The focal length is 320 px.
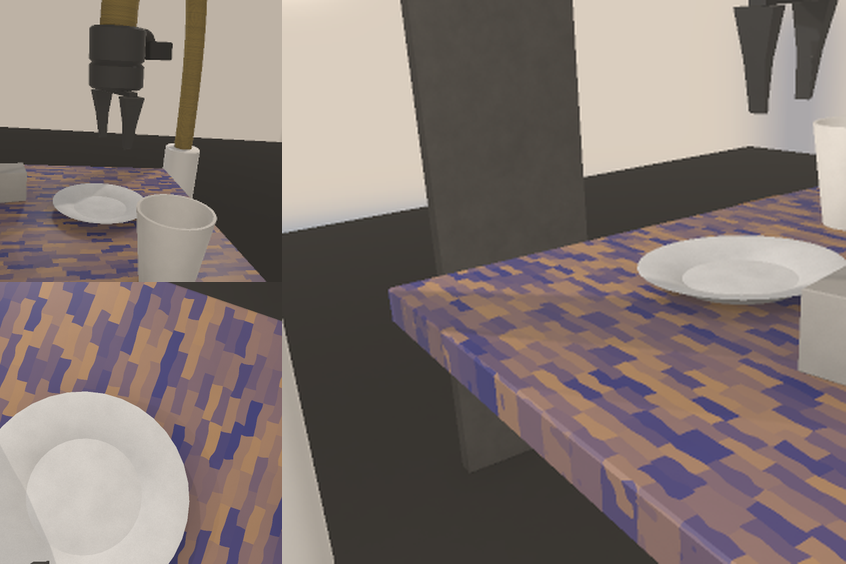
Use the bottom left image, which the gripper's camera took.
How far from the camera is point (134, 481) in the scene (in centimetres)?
22.5

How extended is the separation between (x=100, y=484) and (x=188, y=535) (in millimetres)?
73

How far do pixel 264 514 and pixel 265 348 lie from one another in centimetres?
12.3

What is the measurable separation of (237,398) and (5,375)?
0.171 m

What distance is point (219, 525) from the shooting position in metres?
0.227

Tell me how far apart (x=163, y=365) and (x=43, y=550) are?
15.5 cm

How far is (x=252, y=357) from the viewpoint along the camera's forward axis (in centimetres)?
23.6

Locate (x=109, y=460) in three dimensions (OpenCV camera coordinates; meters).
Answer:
(-0.022, 0.027, 0.226)

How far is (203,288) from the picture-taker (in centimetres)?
119.5

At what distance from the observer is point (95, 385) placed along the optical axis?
0.767 ft

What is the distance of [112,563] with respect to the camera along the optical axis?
216mm

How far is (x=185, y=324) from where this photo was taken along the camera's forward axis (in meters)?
0.238

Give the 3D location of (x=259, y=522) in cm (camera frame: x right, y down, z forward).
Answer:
(8.5, 7.2, 22.7)

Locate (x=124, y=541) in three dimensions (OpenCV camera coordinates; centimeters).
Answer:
(-1.2, 8.3, 22.0)

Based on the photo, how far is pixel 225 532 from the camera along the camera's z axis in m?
0.226

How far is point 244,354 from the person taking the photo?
236mm

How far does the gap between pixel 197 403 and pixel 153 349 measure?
5.2 centimetres
